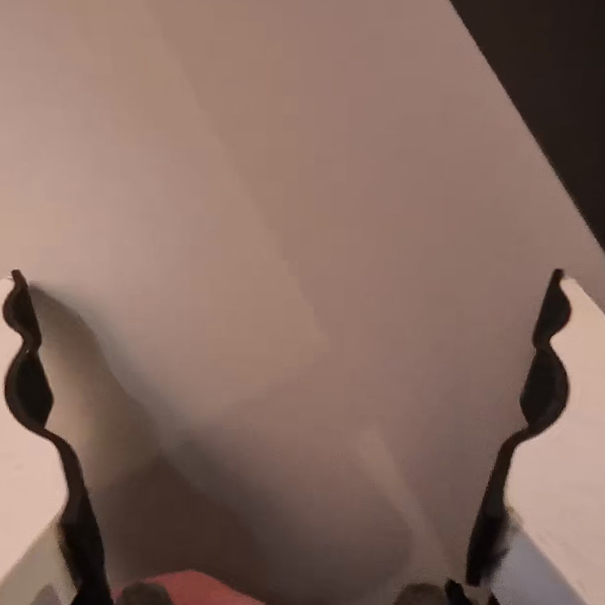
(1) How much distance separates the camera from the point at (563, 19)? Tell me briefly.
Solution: It's about 13.7 centimetres away.
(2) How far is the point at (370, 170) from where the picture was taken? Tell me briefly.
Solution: The point at (370, 170) sits about 15.8 centimetres away.
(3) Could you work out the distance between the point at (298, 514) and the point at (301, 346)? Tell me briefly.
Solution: 4.4 centimetres or so.
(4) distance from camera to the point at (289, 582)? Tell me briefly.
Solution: I'd estimate 13.6 centimetres.
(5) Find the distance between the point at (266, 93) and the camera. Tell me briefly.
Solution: Maybe 15.9 centimetres.
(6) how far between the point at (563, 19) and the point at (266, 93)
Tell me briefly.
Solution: Roughly 8.0 centimetres.
